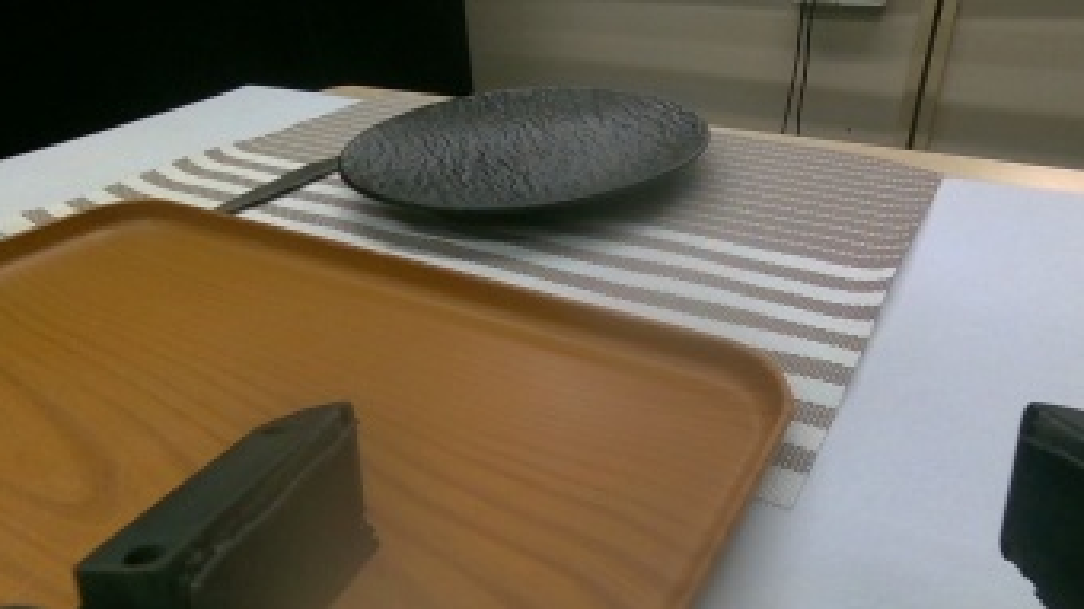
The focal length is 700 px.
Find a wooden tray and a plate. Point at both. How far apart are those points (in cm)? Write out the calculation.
Wooden tray: at (154, 323), depth ≈ 28.2 cm
Plate: at (527, 151), depth ≈ 41.2 cm
Offset across the image ≈ 17.7 cm
Depth offset = 41.2 - 28.2 = 13.0 cm
Total distance = √(offset across the image² + depth offset²) = √(17.7² + 13.0²) = 22.0 cm
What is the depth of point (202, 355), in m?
0.261
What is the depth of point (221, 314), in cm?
28.6
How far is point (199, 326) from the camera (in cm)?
27.8
